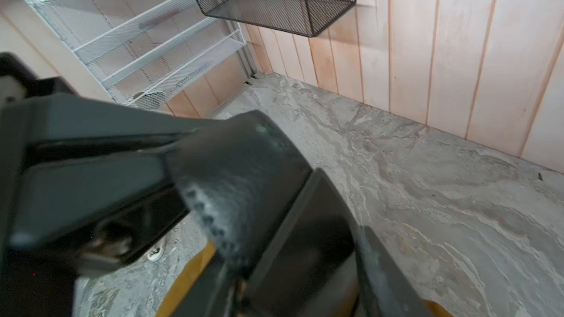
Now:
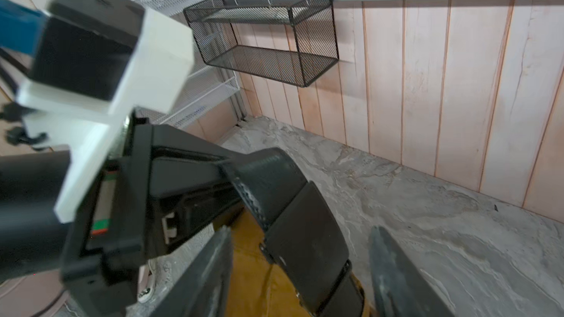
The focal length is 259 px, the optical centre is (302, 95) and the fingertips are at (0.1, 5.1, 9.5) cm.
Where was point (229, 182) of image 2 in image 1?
[175, 185]
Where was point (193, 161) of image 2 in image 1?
[111, 156]
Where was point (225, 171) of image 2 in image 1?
[168, 166]
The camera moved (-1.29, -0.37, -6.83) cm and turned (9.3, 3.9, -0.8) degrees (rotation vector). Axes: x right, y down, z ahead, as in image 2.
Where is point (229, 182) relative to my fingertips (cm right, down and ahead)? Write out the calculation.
In image 1: (175, 185)
Lens distortion: small
Corrected for the turn = (175, 185) rotated by (-9.3, -3.9, 0.8) degrees = (140, 238)
Disparity in x = 140 − 229 = -89 px
Pixels from centre = 140 − 302 = -162 px
Depth = (focal length × move right − pixels from centre × move ahead) ÷ disparity = (259 × (-1.29) − (-162) × (-6.83)) ÷ (-89) = (-334.11 − 1106.46) ÷ (-89) = -1440.57 ÷ (-89) = 16.2 cm
Right of the camera ≈ -4.6 cm
Down from the camera ≈ 5.1 cm
From the fingertips = (right, down, depth) − fingertips = (-4.6, 5.1, 16.2) − (0.1, 5.1, 9.5) = (-4.7, 0.0, 6.7) cm
Is that point where the fingertips would close? no
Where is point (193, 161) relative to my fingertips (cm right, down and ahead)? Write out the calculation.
In image 1: (111, 156)
Lens distortion: small
Corrected for the turn = (111, 156) rotated by (-9.3, -3.9, 0.8) degrees = (69, 204)
Disparity in x = 69 − 193 = -124 px
Pixels from centre = 69 − 302 = -233 px
Depth = (focal length × move right − pixels from centre × move ahead) ÷ disparity = (259 × (-1.29) − (-233) × (-6.83)) ÷ (-124) = (-334.11 − 1591.39) ÷ (-124) = -1925.5 ÷ (-124) = 15.5 cm
Right of the camera ≈ -6.5 cm
Down from the camera ≈ 3.7 cm
From the fingertips = (right, down, depth) − fingertips = (-6.5, 3.7, 15.5) − (0.1, 5.1, 9.5) = (-6.6, -1.4, 6.0) cm
Is that point where the fingertips would close? no
